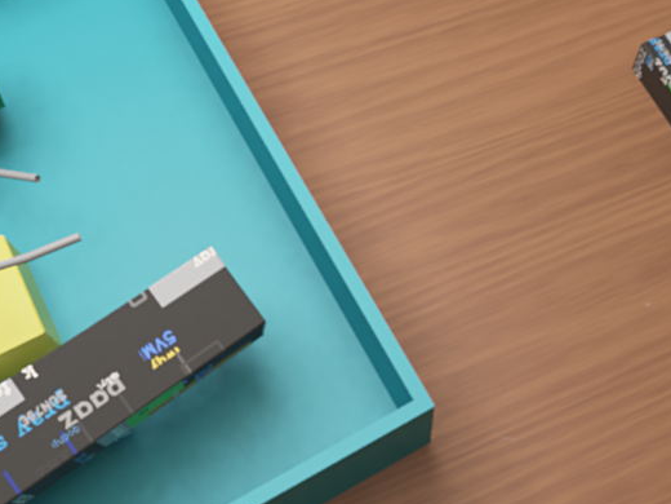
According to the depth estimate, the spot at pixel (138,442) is 19.0 inches from the camera.
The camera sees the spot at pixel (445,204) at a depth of 20.9 inches.
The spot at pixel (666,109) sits 21.3 inches from the camera.
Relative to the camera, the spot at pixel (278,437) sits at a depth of 18.9 inches.
